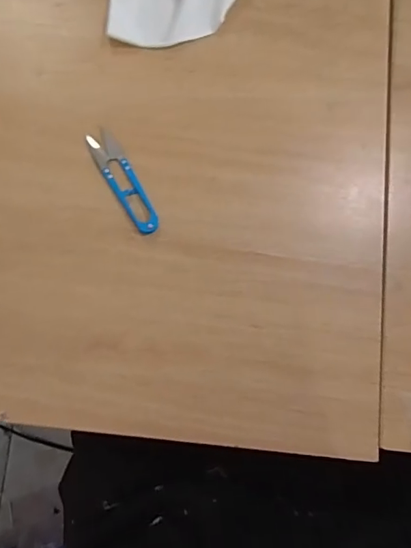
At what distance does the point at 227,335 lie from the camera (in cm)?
47.2

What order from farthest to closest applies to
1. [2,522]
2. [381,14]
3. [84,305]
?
[2,522] → [381,14] → [84,305]

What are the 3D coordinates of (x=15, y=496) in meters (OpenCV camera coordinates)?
(-0.467, 0.543, 1.200)

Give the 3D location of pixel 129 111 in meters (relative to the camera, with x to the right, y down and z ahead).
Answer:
(-0.078, -0.167, 0.478)

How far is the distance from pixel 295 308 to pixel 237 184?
134mm

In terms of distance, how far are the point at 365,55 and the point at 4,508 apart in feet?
4.06

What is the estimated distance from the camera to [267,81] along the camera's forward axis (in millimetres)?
496

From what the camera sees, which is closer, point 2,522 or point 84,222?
point 84,222

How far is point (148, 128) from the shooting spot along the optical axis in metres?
0.48

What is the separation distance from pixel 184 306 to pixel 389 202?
23.5 cm

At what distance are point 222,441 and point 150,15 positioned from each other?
0.43m

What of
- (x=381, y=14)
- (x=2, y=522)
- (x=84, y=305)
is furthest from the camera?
(x=2, y=522)

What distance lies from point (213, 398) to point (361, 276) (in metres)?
0.19

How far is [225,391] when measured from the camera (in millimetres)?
467

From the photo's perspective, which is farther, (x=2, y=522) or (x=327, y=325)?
(x=2, y=522)

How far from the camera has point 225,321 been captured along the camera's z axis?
0.47 metres

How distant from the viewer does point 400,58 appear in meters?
0.52

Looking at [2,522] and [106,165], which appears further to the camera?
[2,522]

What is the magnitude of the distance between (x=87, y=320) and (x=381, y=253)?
0.978ft

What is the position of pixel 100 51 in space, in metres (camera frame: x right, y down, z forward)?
(-0.110, -0.234, 0.482)

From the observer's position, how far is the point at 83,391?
45.3 cm

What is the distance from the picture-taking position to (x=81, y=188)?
1.532ft

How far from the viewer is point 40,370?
0.45m
